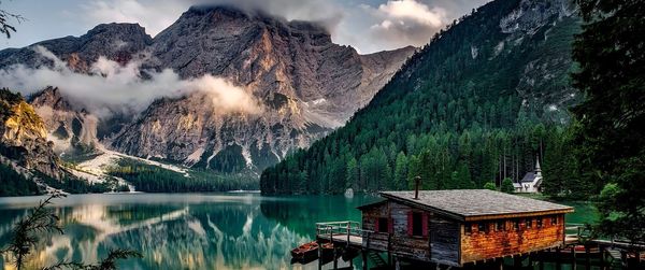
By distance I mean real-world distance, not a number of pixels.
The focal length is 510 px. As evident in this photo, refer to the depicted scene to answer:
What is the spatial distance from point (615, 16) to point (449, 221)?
21879 mm

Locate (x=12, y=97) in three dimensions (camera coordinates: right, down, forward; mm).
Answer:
(-9761, -1184, 16172)

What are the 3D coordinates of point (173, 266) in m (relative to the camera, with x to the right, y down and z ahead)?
(-15.95, 14.05, 55.03)

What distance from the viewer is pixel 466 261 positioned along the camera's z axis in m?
35.2

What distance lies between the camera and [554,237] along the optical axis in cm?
4422

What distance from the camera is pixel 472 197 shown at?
43469 mm

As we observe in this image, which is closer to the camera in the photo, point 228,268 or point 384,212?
point 384,212

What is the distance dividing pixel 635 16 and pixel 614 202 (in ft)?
18.9

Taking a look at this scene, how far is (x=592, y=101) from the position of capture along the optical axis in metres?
16.3

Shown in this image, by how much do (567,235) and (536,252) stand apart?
820 cm

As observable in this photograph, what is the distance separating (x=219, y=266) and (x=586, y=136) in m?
45.2

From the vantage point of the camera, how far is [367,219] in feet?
143

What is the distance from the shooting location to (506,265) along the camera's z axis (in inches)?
1797

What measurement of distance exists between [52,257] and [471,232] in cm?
4989

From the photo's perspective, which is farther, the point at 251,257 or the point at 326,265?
the point at 251,257

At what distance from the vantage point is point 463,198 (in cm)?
4234

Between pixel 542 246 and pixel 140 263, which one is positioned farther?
pixel 140 263

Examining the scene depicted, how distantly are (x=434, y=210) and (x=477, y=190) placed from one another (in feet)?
47.1

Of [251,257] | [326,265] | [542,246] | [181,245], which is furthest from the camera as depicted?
[181,245]

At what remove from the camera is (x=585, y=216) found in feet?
248

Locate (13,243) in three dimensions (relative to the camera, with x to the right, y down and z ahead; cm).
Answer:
(-686, 241, 1140)

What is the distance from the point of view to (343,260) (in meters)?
49.3

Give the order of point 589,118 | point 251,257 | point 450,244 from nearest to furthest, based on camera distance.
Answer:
1. point 589,118
2. point 450,244
3. point 251,257
